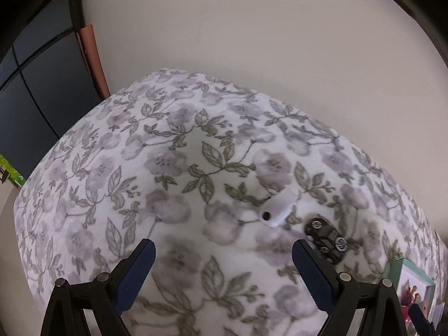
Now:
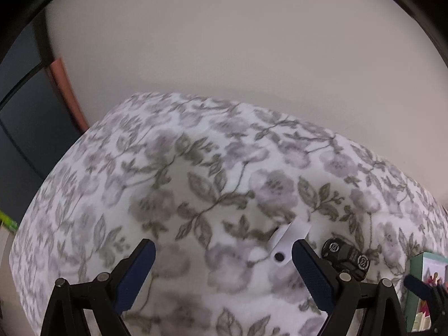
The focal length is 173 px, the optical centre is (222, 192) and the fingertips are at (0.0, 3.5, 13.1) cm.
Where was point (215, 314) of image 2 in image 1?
[203, 260]
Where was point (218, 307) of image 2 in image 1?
[207, 254]
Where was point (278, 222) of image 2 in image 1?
[271, 193]
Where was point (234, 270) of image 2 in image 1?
[227, 225]
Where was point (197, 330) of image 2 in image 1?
[184, 273]
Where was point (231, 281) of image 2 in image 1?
[223, 234]
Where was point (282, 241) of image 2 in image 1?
[272, 209]
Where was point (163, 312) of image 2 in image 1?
[158, 253]
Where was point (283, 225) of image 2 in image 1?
[275, 196]
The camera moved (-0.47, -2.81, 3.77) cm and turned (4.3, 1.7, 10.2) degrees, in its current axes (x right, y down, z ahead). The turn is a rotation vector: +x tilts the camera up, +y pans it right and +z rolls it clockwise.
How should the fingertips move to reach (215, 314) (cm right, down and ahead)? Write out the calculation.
Match in image 1: (203, 260)
Lens distortion: too large to triangulate
Depth ≈ 14.6 cm
Right of the camera ≈ -0.7 cm
Down from the camera ≈ 12.6 cm
Offset = (right, down, depth) − fingertips = (-0.7, 12.6, 14.6) − (0.0, 3.5, 13.1) = (-0.7, 9.1, 1.5) cm
Between the fingers? no
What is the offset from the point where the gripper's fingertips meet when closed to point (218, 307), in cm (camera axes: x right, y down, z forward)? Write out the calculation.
Match in image 1: (207, 254)
Lens distortion: too large to triangulate
Depth ≈ 15.0 cm
Right of the camera ≈ -0.4 cm
Down from the camera ≈ 11.9 cm
Offset = (right, down, depth) − fingertips = (-0.4, 11.9, 15.0) − (0.0, 3.5, 13.1) = (-0.4, 8.4, 1.9) cm
Between the fingers? no
